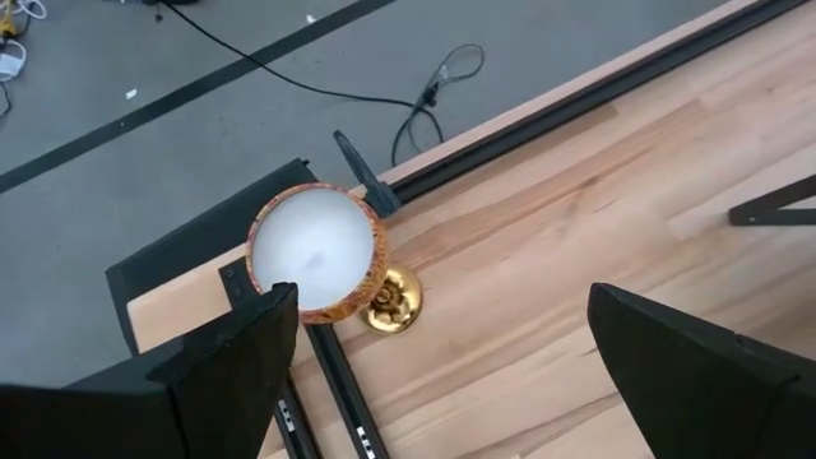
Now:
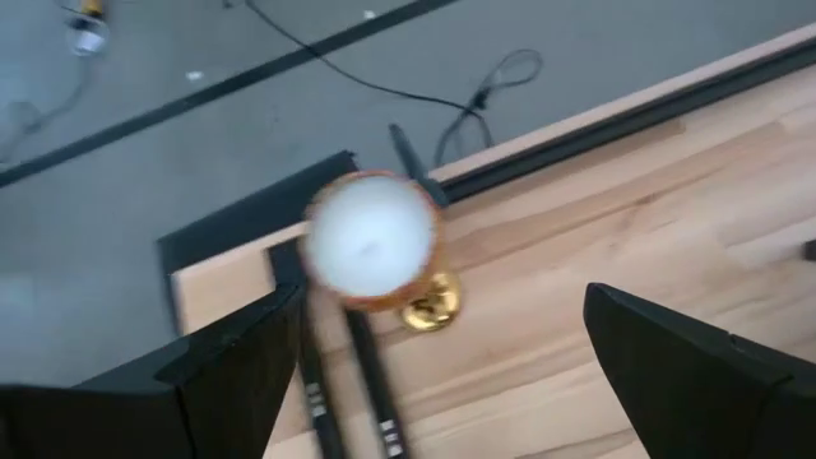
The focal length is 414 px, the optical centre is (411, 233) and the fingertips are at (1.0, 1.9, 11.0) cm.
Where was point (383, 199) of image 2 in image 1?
[324, 211]
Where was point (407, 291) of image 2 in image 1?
[357, 299]
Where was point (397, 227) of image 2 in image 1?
[341, 237]
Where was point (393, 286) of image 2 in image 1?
[342, 295]
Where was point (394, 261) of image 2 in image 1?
[341, 271]
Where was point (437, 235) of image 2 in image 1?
[378, 241]
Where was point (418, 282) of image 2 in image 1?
[368, 289]
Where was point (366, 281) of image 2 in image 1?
[314, 293]
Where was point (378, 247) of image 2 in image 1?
[324, 259]
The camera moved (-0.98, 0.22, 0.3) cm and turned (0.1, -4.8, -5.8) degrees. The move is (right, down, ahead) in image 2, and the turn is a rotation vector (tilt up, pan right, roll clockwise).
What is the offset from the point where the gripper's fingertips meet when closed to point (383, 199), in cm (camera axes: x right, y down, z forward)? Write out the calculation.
Match in image 1: (324, 211)
Lens distortion: small
Without the rotation = (324, 211) rotated by (-0.1, 4.8, 5.8) degrees = (362, 205)
Disparity in x = 362 − 383 = -21 px
Pixels from centre = 362 − 411 = -49 px
Depth = (focal length × move right − pixels from centre × move ahead) ÷ disparity = (414 × (-0.98) − (-49) × 0.3) ÷ (-21) = (-405.72 − (-14.7)) ÷ (-21) = -391.02 ÷ (-21) = 18.6 cm
Right of the camera = (x − centre x) × depth ÷ focal length = (383 − 411) × 18.6 ÷ 414 = -1.3 cm
Down from the camera = (y − centre y) × depth ÷ focal length = (199 − 233) × 18.6 ÷ 414 = -1.5 cm
Offset = (right, down, depth) − fingertips = (-1.3, -1.5, 18.6) − (1.0, 1.9, 11.0) = (-2.3, -3.4, 7.6) cm
Would the fingertips close on that exact spot? no
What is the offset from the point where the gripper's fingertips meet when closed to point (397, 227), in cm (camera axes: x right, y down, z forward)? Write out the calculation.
Match in image 1: (341, 237)
Lens distortion: small
Without the rotation = (341, 237) rotated by (-0.1, 4.8, 5.8) degrees = (376, 232)
Disparity in x = 376 − 397 = -21 px
Pixels from centre = 376 − 411 = -35 px
Depth = (focal length × move right − pixels from centre × move ahead) ÷ disparity = (414 × (-0.98) − (-35) × 0.3) ÷ (-21) = (-405.72 − (-10.5)) ÷ (-21) = -395.22 ÷ (-21) = 18.8 cm
Right of the camera = (x − centre x) × depth ÷ focal length = (397 − 411) × 18.8 ÷ 414 = -0.6 cm
Down from the camera = (y − centre y) × depth ÷ focal length = (227 − 233) × 18.8 ÷ 414 = -0.3 cm
Offset = (right, down, depth) − fingertips = (-0.6, -0.3, 18.8) − (1.0, 1.9, 11.0) = (-1.6, -2.2, 7.8) cm
Would the fingertips close on that exact spot? no
